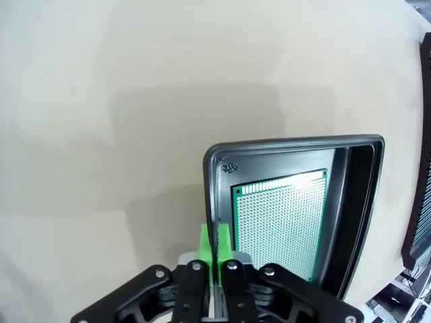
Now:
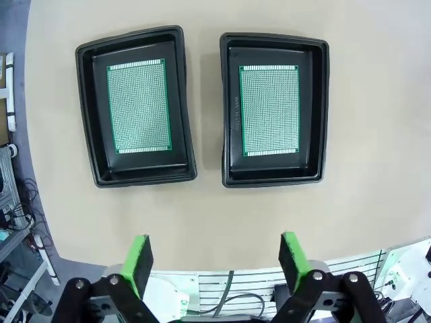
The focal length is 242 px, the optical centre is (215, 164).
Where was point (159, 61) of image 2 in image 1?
out of view
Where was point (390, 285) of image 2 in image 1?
out of view
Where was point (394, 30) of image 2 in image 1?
[280, 74]
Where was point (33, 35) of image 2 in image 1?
out of view
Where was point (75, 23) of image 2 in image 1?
out of view
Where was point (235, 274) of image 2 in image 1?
out of view
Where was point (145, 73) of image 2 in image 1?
out of view
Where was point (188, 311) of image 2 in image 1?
out of view
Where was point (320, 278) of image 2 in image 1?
on the gripper
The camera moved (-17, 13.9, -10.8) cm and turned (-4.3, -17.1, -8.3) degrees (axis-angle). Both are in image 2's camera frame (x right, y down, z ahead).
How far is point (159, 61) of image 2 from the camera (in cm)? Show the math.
In image 1: out of view, so can't triangulate
Estimated depth ≈ 28.1 cm
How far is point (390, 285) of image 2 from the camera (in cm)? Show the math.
In image 1: out of view, so can't triangulate
Estimated depth ≈ 57.4 cm
